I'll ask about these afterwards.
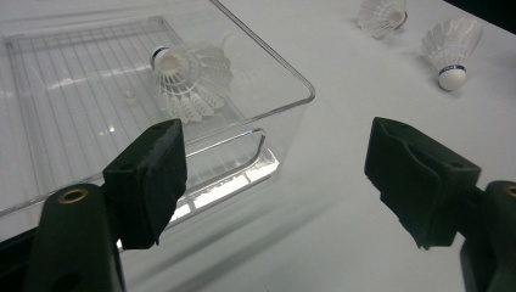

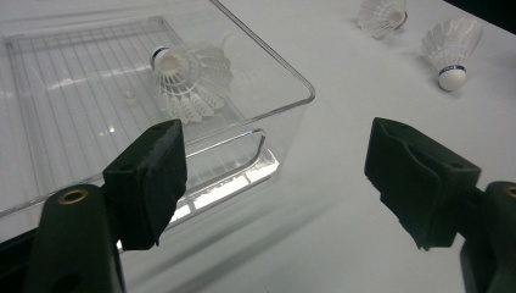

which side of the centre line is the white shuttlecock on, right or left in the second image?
Right.
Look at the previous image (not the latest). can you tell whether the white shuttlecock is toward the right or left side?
Right.
